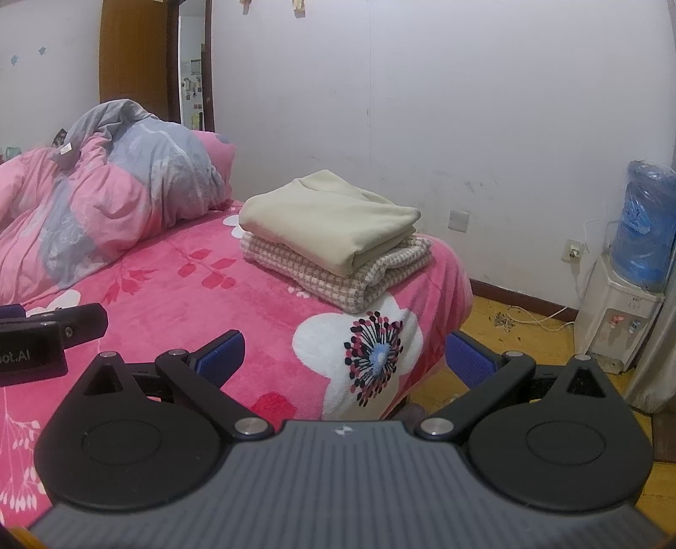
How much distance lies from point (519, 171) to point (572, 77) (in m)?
0.457

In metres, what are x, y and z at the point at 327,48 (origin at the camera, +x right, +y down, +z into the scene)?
(-0.081, -1.040, 1.294)

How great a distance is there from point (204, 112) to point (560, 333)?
101.03 inches

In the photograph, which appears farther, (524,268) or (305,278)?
(524,268)

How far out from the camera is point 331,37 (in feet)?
4.114

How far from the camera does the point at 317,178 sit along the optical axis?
2.052 feet

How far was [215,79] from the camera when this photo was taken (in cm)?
180.7

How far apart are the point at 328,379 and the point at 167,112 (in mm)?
2841

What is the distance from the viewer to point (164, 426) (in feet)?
0.161

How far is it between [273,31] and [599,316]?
80.72 inches

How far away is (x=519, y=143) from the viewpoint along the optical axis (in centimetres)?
102.0

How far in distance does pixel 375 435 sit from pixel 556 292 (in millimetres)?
1423

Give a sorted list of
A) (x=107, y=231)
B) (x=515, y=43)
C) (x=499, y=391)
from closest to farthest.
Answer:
(x=499, y=391) → (x=107, y=231) → (x=515, y=43)

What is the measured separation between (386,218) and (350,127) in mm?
1067

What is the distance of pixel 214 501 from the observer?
0.114 ft

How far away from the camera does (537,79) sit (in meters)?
0.874

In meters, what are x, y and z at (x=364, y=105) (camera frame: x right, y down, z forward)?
(0.097, -0.714, 1.326)

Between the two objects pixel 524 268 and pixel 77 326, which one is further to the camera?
pixel 524 268

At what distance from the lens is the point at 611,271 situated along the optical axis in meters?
0.821

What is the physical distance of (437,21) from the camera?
974 mm

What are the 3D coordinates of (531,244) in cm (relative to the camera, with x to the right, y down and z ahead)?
(77.9, -6.6, 114.5)

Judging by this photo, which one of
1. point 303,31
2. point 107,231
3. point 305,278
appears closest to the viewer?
point 305,278

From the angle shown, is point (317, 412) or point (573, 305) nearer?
point (317, 412)
